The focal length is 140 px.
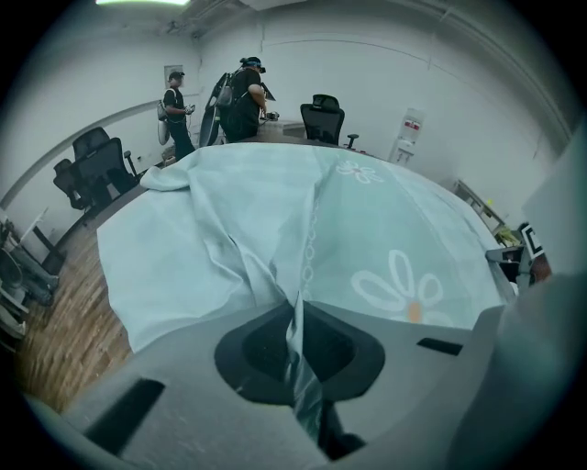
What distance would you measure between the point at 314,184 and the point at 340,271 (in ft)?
0.581

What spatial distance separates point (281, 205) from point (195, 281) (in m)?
0.155

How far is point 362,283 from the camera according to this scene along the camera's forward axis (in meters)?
0.149

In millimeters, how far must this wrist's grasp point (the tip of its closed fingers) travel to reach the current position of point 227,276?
74

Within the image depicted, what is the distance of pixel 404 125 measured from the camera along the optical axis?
127.4cm

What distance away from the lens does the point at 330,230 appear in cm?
19.6

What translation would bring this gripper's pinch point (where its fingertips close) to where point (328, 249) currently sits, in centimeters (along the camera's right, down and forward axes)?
(3.8, -3.1, 6.6)

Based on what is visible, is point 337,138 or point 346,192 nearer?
point 346,192

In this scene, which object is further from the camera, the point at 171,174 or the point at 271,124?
the point at 271,124

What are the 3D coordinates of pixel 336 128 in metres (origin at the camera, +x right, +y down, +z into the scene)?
(0.431, -1.044, 1.176)

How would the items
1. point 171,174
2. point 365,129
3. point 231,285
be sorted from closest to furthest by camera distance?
point 231,285 < point 171,174 < point 365,129

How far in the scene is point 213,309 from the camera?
10.8 centimetres

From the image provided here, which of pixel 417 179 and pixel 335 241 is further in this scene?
pixel 417 179

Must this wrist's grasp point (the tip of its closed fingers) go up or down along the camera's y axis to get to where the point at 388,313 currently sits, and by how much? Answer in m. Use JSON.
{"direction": "down", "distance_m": 0.045}

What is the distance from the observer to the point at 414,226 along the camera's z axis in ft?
0.725

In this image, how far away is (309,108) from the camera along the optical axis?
3.808 feet

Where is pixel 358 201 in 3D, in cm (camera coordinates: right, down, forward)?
(12.5, -5.9, 24.9)

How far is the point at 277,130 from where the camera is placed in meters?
1.347

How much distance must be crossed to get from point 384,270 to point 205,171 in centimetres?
37.2

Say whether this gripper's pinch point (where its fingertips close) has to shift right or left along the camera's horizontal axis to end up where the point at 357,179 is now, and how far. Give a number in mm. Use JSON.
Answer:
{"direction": "right", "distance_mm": 148}

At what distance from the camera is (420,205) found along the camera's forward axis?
278 millimetres

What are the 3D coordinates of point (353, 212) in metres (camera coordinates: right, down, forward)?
(0.104, -0.034, 0.227)

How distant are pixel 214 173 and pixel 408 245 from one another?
0.388m

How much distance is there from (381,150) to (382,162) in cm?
191.7

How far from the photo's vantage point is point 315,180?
27.4cm

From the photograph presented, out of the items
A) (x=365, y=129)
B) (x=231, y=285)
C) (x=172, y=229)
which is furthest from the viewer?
(x=365, y=129)

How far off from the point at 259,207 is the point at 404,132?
7.734 ft
